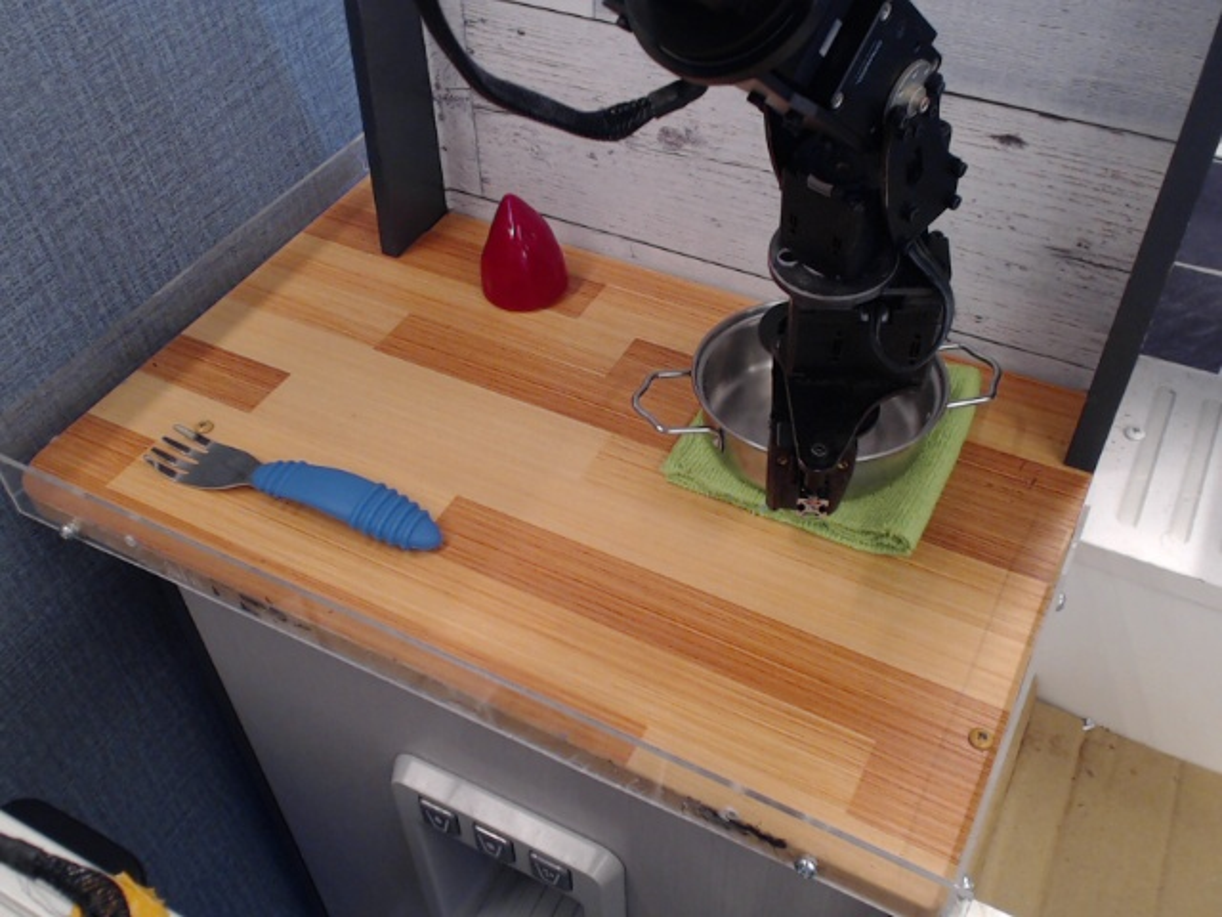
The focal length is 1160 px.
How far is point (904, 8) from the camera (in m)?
0.281
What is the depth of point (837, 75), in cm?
28.0
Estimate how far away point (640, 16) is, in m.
0.252
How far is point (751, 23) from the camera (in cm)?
23.8
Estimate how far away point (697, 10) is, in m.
0.227
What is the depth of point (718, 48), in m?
0.242
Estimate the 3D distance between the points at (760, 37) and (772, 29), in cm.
0.3
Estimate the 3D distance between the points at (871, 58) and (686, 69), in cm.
5.6
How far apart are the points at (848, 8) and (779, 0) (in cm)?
4.6
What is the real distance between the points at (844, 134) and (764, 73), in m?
0.053
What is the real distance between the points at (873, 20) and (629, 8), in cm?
5.8
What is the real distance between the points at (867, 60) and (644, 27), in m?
0.062
